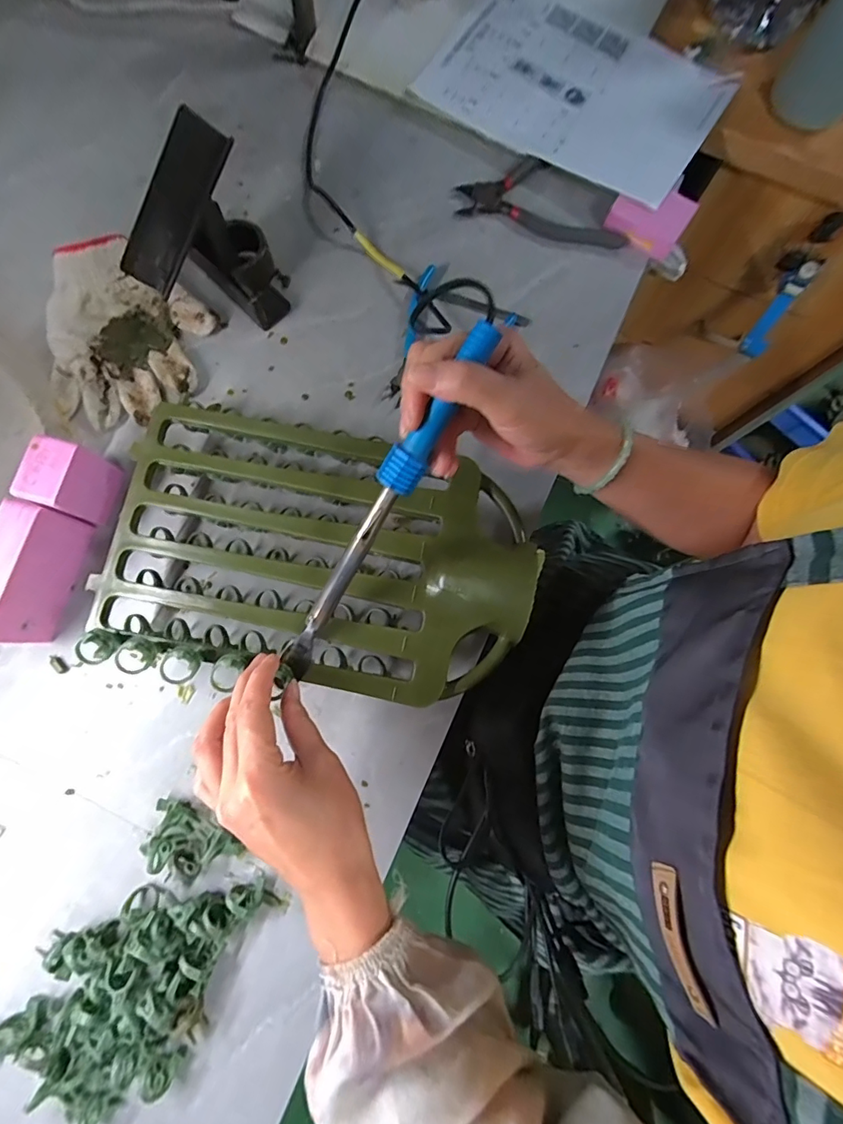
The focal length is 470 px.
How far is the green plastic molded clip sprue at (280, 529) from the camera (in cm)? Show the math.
Edge pixels: (114, 528), (530, 611)
Physical size ≈ 34.0 cm
Size in pixels = √((530 − 114)² + (611 − 528)²) = 424 px
Depth = focal length × physical size / size in pixels = 470 × 34.0 / 424 = 37.7 cm
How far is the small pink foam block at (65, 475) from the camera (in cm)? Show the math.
Edge pixels: (19, 464), (120, 499)
Physical size ≈ 9.0 cm
Size in pixels = √((120 − 19)² + (499 − 464)²) = 107 px
Depth = focal length × physical size / size in pixels = 470 × 9.0 / 107 = 39.5 cm
